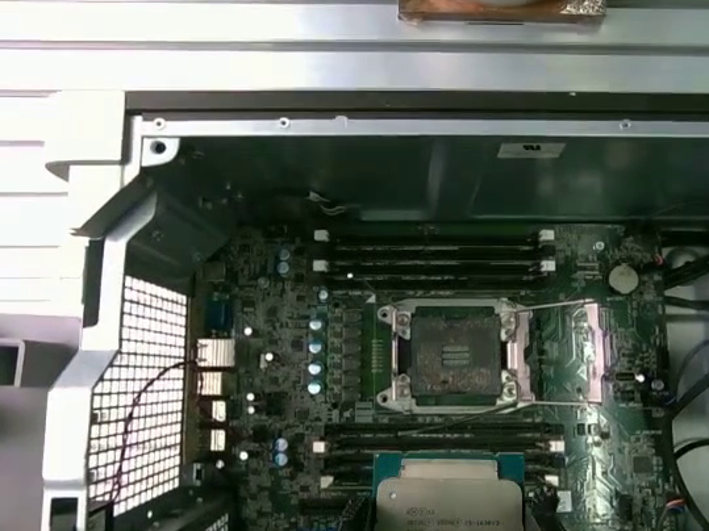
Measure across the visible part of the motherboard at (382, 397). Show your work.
Physical size ≈ 29.9 cm
Edges: (202, 396), (666, 400)
Apparent size = sqrt((666 - 202)^2 + (400 - 396)^2) = 464 px
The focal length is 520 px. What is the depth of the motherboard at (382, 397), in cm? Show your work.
Depth = focal length * physical size / apparent size = 520 * 29.9 / 464 = 33.5 cm
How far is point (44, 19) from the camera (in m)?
0.391
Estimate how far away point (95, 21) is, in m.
0.392
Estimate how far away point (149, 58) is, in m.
0.388
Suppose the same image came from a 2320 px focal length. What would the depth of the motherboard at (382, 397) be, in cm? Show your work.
Depth = focal length * physical size / apparent size = 2320 * 29.9 / 464 = 149.5 cm
